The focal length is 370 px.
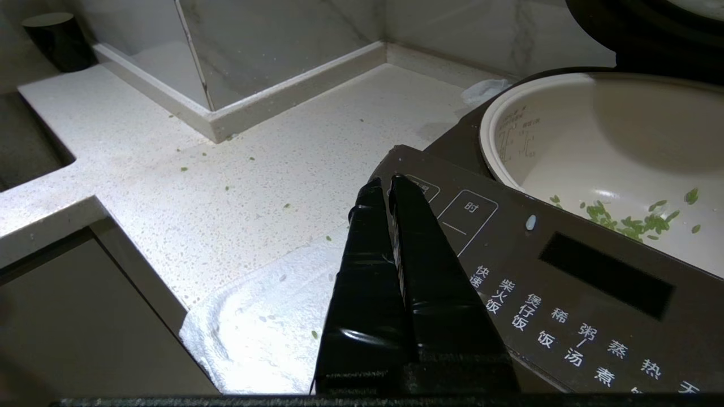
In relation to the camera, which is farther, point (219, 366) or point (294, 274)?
point (294, 274)

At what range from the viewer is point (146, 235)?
0.427 metres

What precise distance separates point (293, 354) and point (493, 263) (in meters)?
0.225

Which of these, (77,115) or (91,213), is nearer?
(91,213)

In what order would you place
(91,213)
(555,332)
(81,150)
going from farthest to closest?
(81,150), (91,213), (555,332)

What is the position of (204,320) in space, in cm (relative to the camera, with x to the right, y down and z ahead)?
(-14.8, 10.6, 33.5)

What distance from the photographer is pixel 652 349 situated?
0.386 ft

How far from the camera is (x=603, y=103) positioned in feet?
1.066

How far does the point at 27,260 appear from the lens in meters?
0.471

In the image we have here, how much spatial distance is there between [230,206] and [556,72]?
391 millimetres

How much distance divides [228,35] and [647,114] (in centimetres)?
51.0

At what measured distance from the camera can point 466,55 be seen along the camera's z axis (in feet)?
2.158

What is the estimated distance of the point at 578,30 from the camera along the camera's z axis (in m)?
0.520

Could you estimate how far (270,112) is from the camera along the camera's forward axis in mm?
610

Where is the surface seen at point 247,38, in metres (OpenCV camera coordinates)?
(-0.172, -0.249, 0.534)

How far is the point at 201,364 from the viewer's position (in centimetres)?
31.9

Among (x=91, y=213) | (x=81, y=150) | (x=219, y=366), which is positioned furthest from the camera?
(x=81, y=150)

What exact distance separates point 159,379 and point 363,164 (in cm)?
63.2

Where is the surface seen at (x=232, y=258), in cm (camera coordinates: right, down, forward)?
(-14.5, 5.7, 39.8)

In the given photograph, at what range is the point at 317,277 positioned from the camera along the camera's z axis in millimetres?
367

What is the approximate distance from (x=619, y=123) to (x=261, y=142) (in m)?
0.455

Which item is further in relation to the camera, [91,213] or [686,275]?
[91,213]

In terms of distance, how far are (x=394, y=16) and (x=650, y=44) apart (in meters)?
0.515
